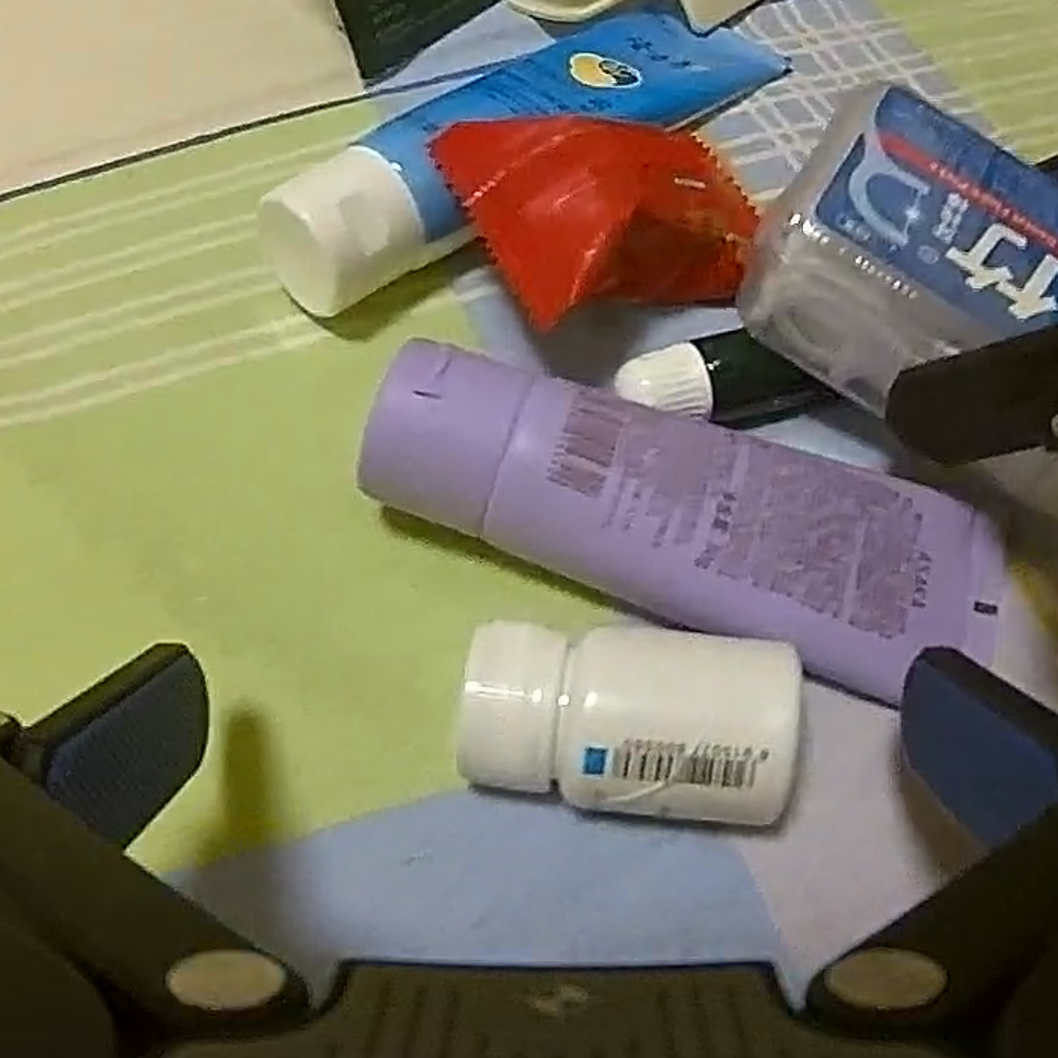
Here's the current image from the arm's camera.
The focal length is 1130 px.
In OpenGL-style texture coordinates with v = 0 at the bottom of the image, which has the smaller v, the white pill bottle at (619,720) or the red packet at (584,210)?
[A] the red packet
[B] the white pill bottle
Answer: [B]
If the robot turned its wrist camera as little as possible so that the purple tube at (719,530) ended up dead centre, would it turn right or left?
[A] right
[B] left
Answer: [A]
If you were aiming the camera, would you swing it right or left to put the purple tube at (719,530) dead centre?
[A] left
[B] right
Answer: [B]
